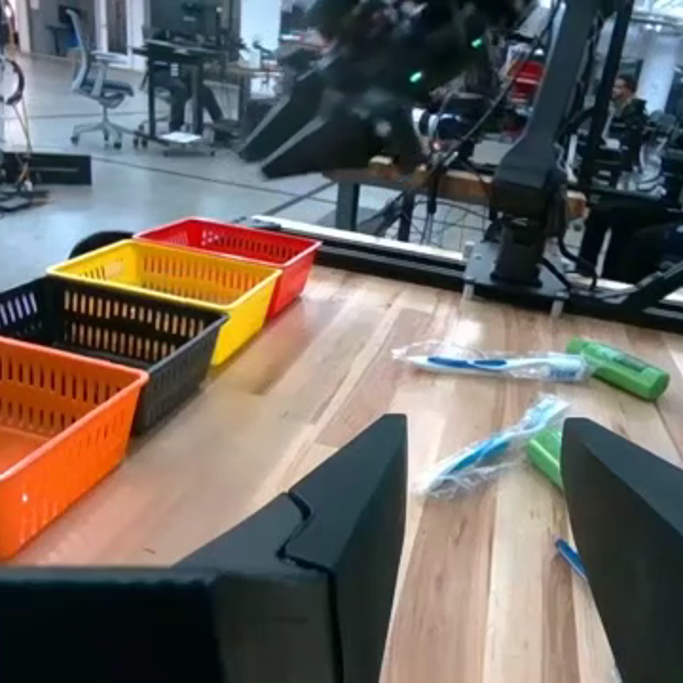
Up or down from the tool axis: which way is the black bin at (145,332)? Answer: down
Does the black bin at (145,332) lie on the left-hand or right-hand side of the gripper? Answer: left
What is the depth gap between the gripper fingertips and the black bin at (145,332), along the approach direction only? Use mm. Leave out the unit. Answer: 345
